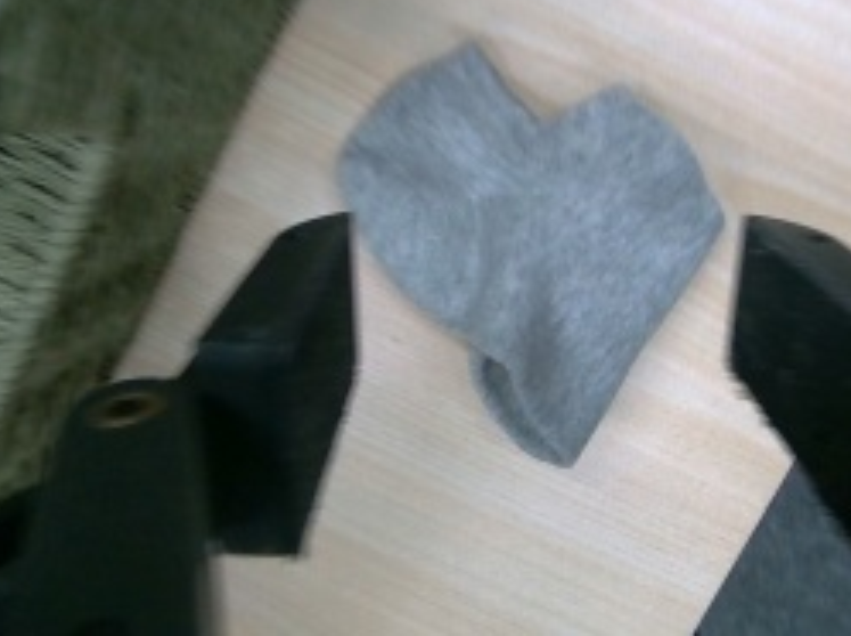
will need to grip the grey sock, how wide is it
8.6 centimeters

Depth-wise, which is further back, the tabletop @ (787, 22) or the basket?
the tabletop

